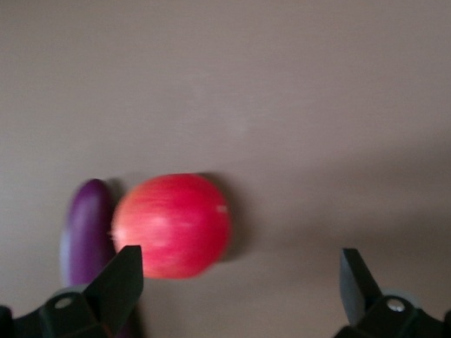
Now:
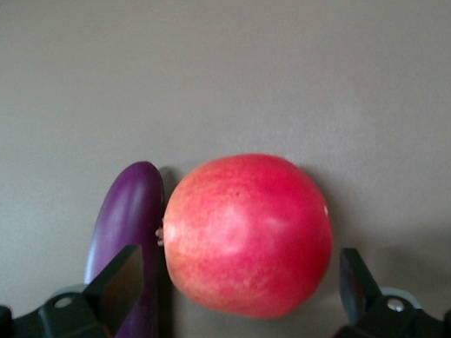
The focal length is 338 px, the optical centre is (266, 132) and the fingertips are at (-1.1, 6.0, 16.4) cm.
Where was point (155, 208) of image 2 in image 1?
[106, 213]
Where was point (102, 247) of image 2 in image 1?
[72, 247]
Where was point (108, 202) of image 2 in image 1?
[70, 213]
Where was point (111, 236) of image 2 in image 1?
[78, 239]
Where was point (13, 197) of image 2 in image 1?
out of view
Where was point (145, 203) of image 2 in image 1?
[99, 212]
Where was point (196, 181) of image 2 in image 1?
[134, 202]
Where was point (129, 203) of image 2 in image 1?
[87, 213]
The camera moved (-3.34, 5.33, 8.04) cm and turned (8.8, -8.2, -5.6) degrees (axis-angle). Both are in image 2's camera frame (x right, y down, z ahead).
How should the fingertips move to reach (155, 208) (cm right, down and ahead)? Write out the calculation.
Match in image 1: (106, 213)
Lens distortion: small
Without the rotation = (106, 213) rotated by (-8.8, 8.2, 5.6) degrees = (147, 250)
Parallax in y = 250 - 208 = 42 px
Pixels from centre = 250 - 132 = 118 px
Depth = (focal length × move down - pixels from centre × move ahead) / parallax = (338 × 5.33 - 118 × 8.04) / 42 = (1801.54 - 948.72) / 42 = 852.82 / 42 = 20.3 cm
Right of the camera = (x - centre x) × depth / focal length = (155 - 266) × 20.3 / 338 = -6.7 cm
Down from the camera = (y - centre y) × depth / focal length = (208 - 132) × 20.3 / 338 = 4.6 cm
From the fingertips = (right, down, depth) - fingertips = (-6.7, 4.6, 20.3) - (-1.1, 6.0, 16.4) = (-5.6, -1.4, 3.9) cm
Is that point where the fingertips would close? no
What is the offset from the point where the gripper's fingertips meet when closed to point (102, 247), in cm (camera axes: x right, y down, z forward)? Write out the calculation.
Match in image 1: (72, 247)
Lens distortion: small
Without the rotation = (72, 247) rotated by (-8.8, 8.2, 5.6) degrees = (110, 280)
Parallax in y = 280 - 247 = 33 px
Pixels from centre = 280 - 132 = 148 px
Depth = (focal length × move down - pixels from centre × move ahead) / parallax = (338 × 5.33 - 148 × 8.04) / 33 = (1801.54 - 1189.92) / 33 = 611.62 / 33 = 18.5 cm
Right of the camera ≈ -9.1 cm
Down from the camera ≈ 6.4 cm
From the fingertips = (right, down, depth) - fingertips = (-9.1, 6.4, 18.5) - (-1.1, 6.0, 16.4) = (-8.0, 0.4, 2.1) cm
Is that point where the fingertips would close? no
